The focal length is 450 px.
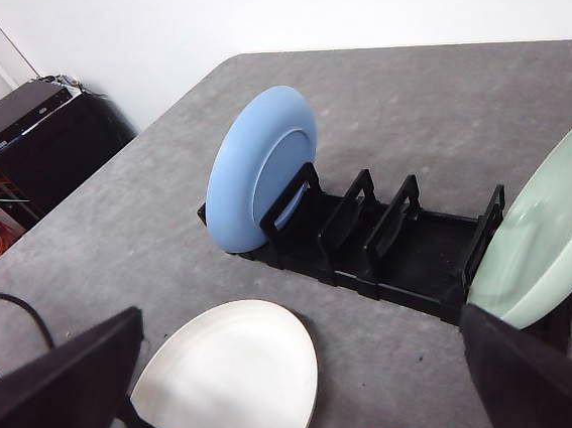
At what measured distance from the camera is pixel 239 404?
44.0 cm

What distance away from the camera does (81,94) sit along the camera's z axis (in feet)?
5.583

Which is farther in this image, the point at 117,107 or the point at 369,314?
the point at 117,107

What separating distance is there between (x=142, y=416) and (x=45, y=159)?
4.841 ft

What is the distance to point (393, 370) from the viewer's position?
0.406 metres

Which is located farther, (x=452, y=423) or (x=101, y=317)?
(x=101, y=317)

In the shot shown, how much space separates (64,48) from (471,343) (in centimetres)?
182.8

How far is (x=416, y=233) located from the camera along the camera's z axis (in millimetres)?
495

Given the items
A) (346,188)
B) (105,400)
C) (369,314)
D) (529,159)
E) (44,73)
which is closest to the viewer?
(105,400)

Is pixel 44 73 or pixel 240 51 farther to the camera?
pixel 44 73

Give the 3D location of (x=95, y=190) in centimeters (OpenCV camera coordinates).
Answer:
(-35.9, -4.4, 87.8)

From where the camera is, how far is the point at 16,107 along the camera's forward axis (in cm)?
173.3

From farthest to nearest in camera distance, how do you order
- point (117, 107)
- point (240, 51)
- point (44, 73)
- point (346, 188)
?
point (44, 73) → point (117, 107) → point (240, 51) → point (346, 188)

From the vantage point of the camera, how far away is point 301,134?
0.504 meters

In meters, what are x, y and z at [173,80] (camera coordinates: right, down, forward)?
(-0.330, -0.393, 1.351)

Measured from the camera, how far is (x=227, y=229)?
472 millimetres

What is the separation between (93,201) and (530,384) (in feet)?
2.827

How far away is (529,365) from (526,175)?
47.0 cm

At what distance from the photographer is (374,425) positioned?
14.94 inches

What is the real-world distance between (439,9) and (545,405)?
29.94 inches

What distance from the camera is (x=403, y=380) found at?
0.396m

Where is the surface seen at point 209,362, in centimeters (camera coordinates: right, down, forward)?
(-8.1, 15.7, 48.8)

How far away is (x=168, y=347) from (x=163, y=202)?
1.029ft
